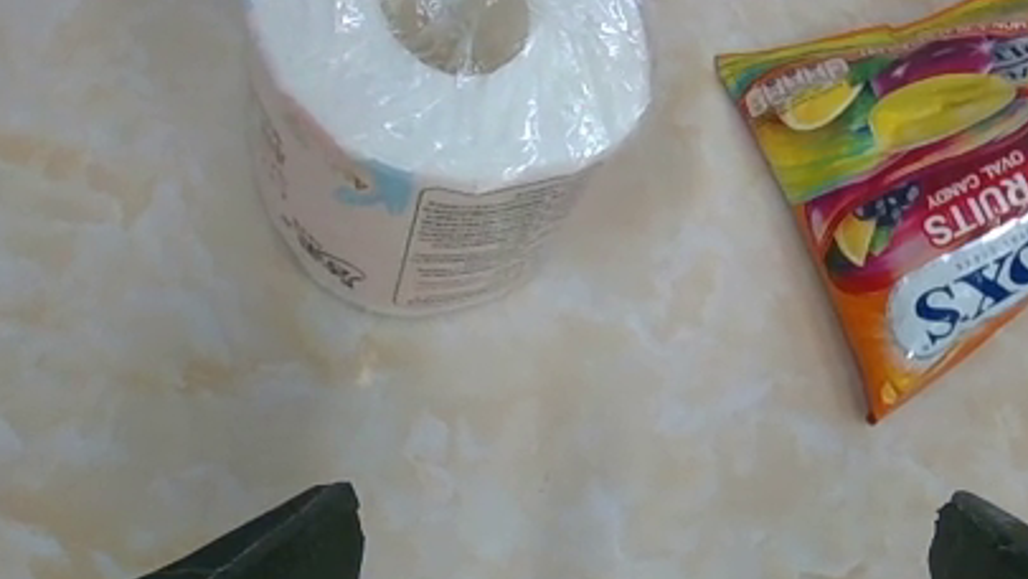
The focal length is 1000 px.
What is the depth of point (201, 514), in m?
0.306
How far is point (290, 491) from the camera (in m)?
0.316
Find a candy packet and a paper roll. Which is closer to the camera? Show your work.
Candy packet: at (920, 153), depth ≈ 36.3 cm
Paper roll: at (448, 31), depth ≈ 24.8 cm
Depths: 24.8 < 36.3
Closer: paper roll
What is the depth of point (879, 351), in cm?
36.7
